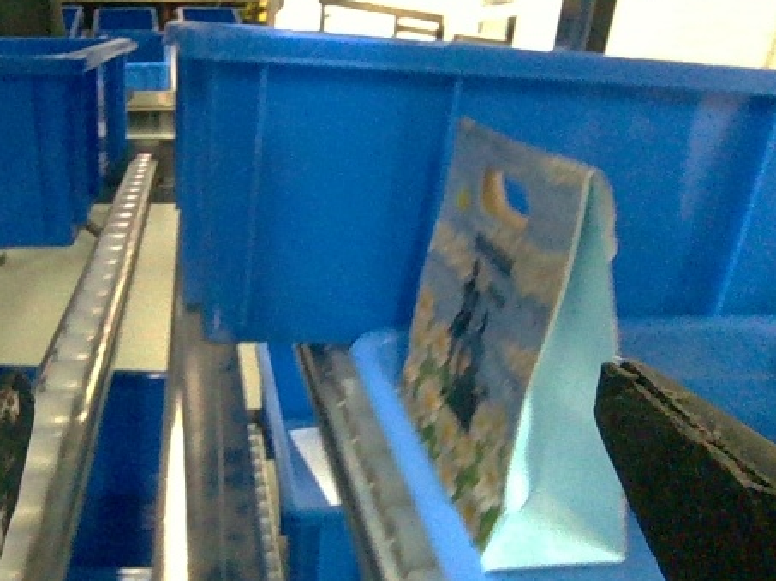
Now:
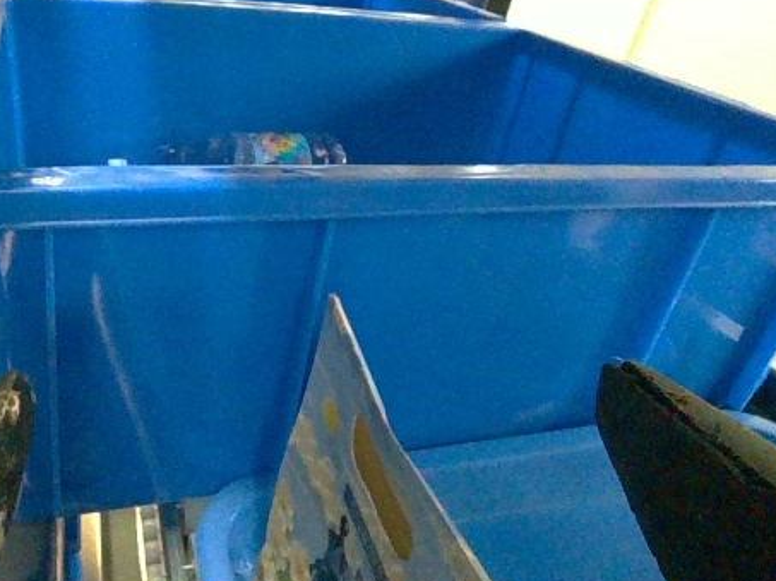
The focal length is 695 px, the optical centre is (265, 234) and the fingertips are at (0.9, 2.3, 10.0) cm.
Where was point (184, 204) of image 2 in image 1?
[355, 51]
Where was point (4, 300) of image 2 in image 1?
[226, 125]
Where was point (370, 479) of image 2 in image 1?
[496, 207]
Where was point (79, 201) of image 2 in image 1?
[285, 42]
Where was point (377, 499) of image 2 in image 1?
[500, 214]
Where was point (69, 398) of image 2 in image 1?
[263, 220]
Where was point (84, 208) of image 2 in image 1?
[288, 47]
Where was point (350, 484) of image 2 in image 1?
[479, 231]
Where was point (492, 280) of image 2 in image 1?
[593, 150]
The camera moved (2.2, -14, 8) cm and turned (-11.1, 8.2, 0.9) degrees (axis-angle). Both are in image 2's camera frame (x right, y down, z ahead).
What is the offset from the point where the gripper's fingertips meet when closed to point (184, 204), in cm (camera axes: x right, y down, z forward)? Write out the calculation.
In image 1: (355, 51)
Lens distortion: small
Corrected for the turn = (355, 51) rotated by (11.1, -8.2, -0.9) degrees = (253, -101)
Shift in y = -101 - 204 = -305 px
Pixels from centre = -101 - 234 = -335 px
Depth = (focal length * move down - pixels from centre * move ahead) / shift = (695 * (-14) - (-335) * 8) / (-305) = (-9730 - (-2680)) / (-305) = -7050 / (-305) = 23.1 cm
Right of the camera = (x - centre x) * depth / focal length = (184 - 265) * 23.1 / 695 = -2.7 cm
Down from the camera = (y - centre y) * depth / focal length = (204 - 234) * 23.1 / 695 = -1.0 cm
Offset = (right, down, depth) - fingertips = (-2.7, -1.0, 23.1) - (0.9, 2.3, 10.0) = (-3.6, -3.3, 13.1) cm
Would closing now pinch that exact spot? no
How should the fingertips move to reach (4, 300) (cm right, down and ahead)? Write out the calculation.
In image 1: (226, 125)
Lens distortion: small
Corrected for the turn = (226, 125) rotated by (11.1, -8.2, -0.9) degrees = (117, -21)
Shift in y = -21 - 300 = -321 px
Pixels from centre = -21 - 234 = -255 px
Depth = (focal length * move down - pixels from centre * move ahead) / shift = (695 * (-14) - (-255) * 8) / (-321) = (-9730 - (-2040)) / (-321) = -7690 / (-321) = 24.0 cm
Right of the camera = (x - centre x) * depth / focal length = (4 - 265) * 24.0 / 695 = -9.0 cm
Down from the camera = (y - centre y) * depth / focal length = (300 - 234) * 24.0 / 695 = 2.3 cm
Offset = (right, down, depth) - fingertips = (-9.0, 2.3, 24.0) - (0.9, 2.3, 10.0) = (-9.9, 0.0, 14.0) cm
Would closing now pinch that exact spot? no
